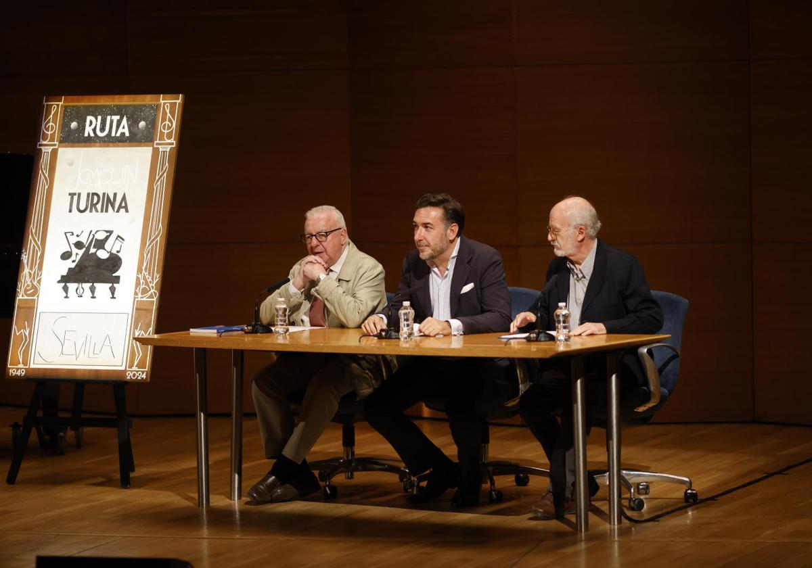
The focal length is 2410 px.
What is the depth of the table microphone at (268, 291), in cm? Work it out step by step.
Edges: (288, 278), (245, 332)
Physical size parallel to the image plane ≈ 29.4 cm
Size in the image = √((288 - 245)² + (332 - 278)²) = 69 px
Depth = focal length × physical size / size in the image = 2410 × 29.4 / 69 = 1026.9 cm
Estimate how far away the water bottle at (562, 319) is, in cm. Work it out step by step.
Edges: (562, 302), (562, 342)
Physical size parallel to the image plane ≈ 15.1 cm
Size in the image = 342 - 302 = 40 px
Depth = focal length × physical size / size in the image = 2410 × 15.1 / 40 = 909.8 cm
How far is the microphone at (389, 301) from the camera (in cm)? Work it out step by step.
Edges: (395, 293), (395, 338)
Physical size parallel to the image plane ≈ 19.6 cm
Size in the image = 338 - 293 = 45 px
Depth = focal length × physical size / size in the image = 2410 × 19.6 / 45 = 1049.7 cm
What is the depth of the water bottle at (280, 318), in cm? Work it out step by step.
Edges: (281, 297), (281, 335)
Physical size parallel to the image plane ≈ 15.9 cm
Size in the image = 335 - 297 = 38 px
Depth = focal length × physical size / size in the image = 2410 × 15.9 / 38 = 1008.4 cm
